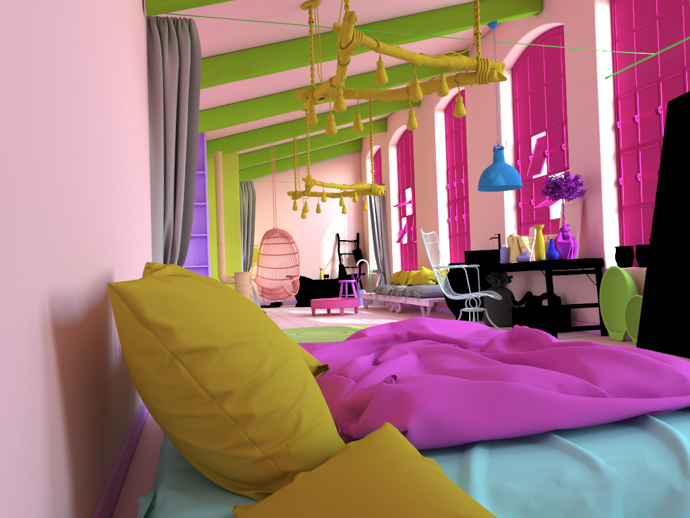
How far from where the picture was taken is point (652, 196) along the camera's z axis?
19.4 feet

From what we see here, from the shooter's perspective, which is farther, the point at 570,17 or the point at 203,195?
the point at 203,195

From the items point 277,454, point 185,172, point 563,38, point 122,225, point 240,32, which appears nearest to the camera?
point 277,454

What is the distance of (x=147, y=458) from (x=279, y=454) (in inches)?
52.8

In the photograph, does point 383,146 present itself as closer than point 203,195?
No

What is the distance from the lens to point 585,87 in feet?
21.4

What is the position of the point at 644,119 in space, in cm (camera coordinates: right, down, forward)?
(300, -147, 598)

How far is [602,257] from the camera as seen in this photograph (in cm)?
633

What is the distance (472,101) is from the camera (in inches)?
360

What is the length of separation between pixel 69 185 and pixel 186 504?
2.76ft

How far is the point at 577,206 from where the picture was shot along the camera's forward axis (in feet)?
21.6

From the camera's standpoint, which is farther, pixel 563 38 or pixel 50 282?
pixel 563 38

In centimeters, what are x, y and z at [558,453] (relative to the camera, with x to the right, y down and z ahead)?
(61, 54, 171)

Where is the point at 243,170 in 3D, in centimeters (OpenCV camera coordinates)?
(-244, -230, 1436)

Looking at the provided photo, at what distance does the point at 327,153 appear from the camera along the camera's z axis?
586 inches

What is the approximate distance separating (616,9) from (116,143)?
585cm

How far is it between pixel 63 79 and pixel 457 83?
4.10 meters

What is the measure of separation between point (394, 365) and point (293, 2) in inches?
171

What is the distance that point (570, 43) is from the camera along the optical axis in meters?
6.75

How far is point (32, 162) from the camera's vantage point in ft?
3.79

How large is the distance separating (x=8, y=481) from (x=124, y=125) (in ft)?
7.05

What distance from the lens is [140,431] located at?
2962mm

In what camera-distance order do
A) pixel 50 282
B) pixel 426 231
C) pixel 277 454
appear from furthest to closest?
pixel 426 231
pixel 277 454
pixel 50 282
